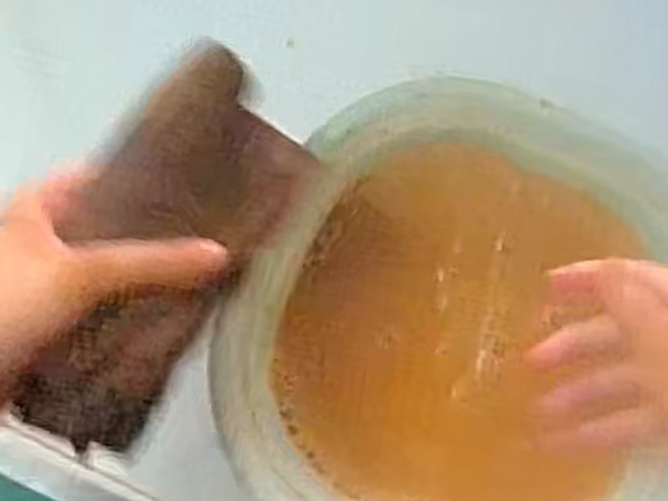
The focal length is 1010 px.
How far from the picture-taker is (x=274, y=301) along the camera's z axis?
51.5cm

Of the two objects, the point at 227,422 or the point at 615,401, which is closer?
the point at 615,401

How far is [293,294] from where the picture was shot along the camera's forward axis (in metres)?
0.522

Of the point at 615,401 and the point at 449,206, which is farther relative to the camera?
the point at 449,206

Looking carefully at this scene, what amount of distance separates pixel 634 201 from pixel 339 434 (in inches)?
7.55

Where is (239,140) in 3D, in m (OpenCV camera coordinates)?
(-0.040, -0.047, 0.428)

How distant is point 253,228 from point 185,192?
39mm

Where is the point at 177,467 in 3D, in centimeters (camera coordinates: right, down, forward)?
(-7.9, 10.9, 52.3)

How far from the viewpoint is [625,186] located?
0.512 m

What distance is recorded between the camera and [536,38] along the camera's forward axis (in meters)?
0.915

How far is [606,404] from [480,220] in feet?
0.526

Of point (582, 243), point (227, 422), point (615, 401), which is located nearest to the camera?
point (615, 401)

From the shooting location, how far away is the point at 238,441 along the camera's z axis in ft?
1.535

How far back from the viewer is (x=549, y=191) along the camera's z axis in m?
0.522

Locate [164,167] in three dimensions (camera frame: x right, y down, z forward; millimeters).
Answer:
(-69, -35, 412)

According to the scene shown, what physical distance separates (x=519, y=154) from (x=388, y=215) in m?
0.075

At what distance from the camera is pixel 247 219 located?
442 millimetres

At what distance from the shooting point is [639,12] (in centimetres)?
87.6

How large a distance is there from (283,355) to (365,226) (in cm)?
7.8

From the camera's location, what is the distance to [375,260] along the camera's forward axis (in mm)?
528

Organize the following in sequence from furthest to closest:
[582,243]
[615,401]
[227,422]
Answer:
[582,243] → [227,422] → [615,401]

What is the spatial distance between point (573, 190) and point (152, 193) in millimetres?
225
